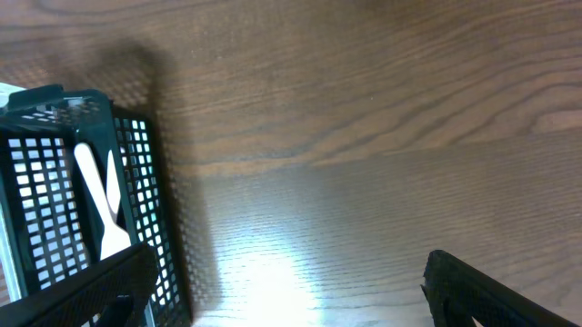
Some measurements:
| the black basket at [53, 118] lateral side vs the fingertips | Left. |
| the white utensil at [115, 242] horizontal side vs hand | Left. |
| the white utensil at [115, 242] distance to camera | 335mm. |
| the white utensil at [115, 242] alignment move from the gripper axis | 198mm left, 151mm down. |
